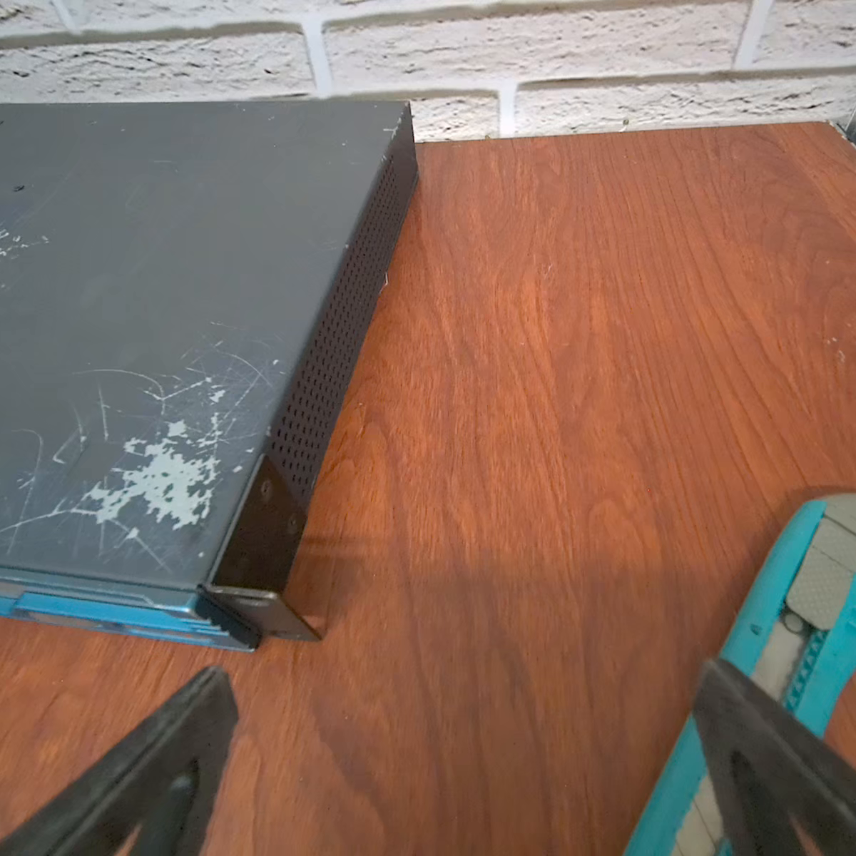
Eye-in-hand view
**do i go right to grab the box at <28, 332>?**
no

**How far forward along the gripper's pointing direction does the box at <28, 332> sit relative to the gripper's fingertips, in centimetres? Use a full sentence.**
Counting only the direction the gripper points, the box at <28, 332> is ahead of the jaw tips by 12.5 cm.

